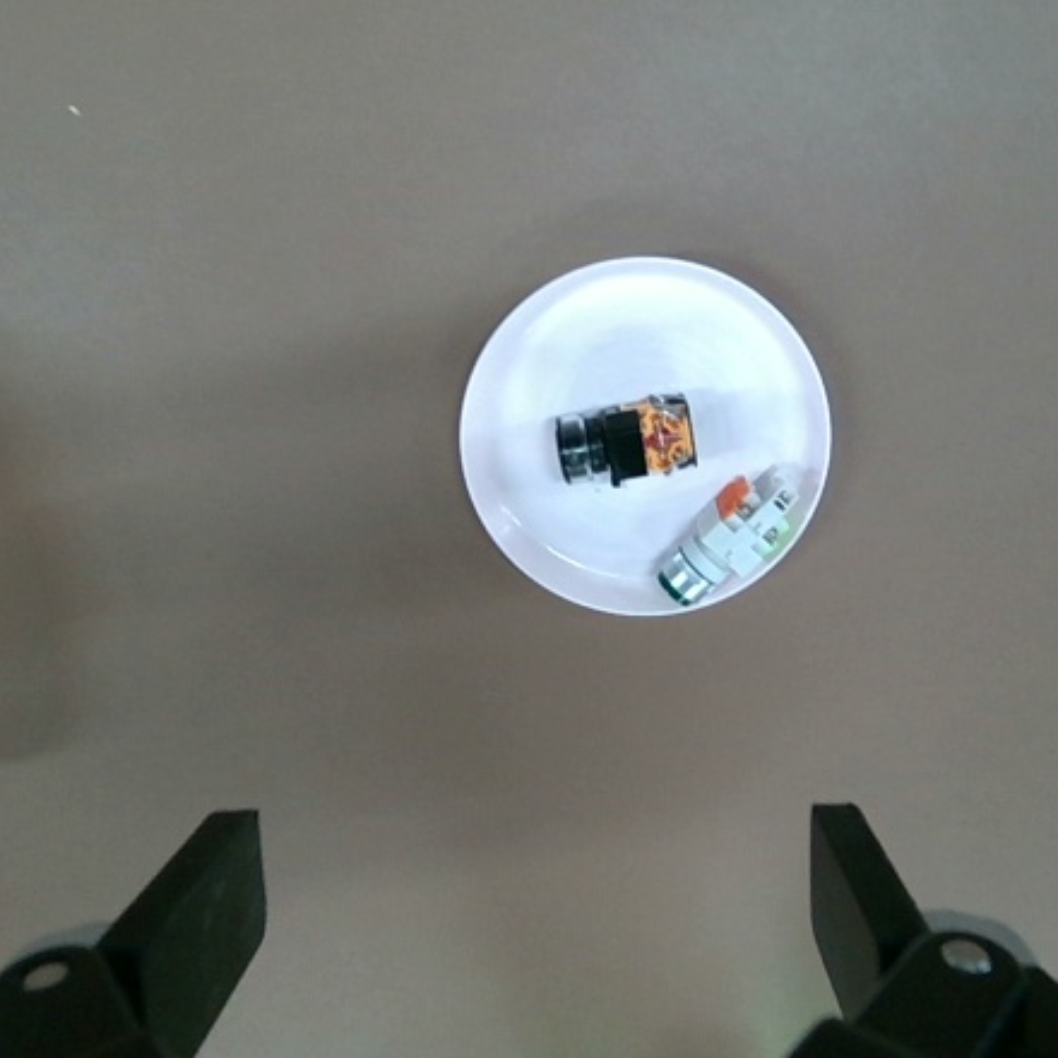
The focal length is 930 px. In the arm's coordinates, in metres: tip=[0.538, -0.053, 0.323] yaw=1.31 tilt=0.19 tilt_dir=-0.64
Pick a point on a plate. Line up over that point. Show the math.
Plate: at (621, 330)
Where the gripper would land: (612, 424)
Offset right in the image: about 0.005 m
Offset up in the image: about 0.044 m
Image right, in the arm's axes = (cos(yaw), sin(yaw)) = (cos(1.31), sin(1.31)) = (0.258, 0.966)
Image up, in the arm's axes = (-sin(yaw), cos(yaw)) = (-0.966, 0.258)
Move = offset right * image right + offset up * image up = 0.005 * (0.258, 0.966) + 0.044 * (-0.966, 0.258) = (-0.041, 0.016) m
Target = tip + move = (0.538, -0.053) + (-0.041, 0.016) = (0.497, -0.037) m
Distance to move = sqrt((-0.041)^2 + 0.016^2) = 0.044 m
Lined up already (within 0.02 m)? 0.044 >= 0.02, so no
